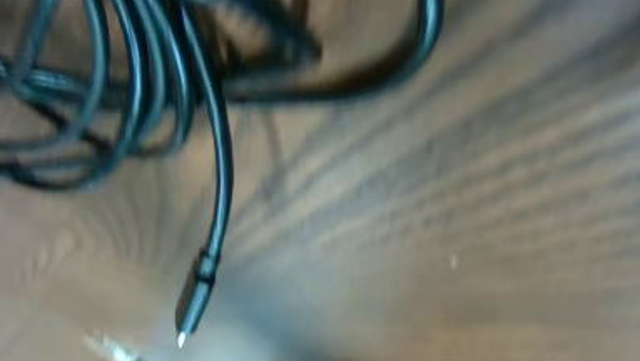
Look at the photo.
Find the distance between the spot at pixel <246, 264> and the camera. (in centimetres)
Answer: 25.9 cm
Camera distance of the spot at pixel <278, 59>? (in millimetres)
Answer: 136 mm
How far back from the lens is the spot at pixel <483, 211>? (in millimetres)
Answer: 144 mm
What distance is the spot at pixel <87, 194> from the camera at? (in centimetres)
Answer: 28.7 cm
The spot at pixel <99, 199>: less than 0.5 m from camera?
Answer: yes
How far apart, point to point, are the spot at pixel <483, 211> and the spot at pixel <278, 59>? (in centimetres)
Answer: 6.7 cm
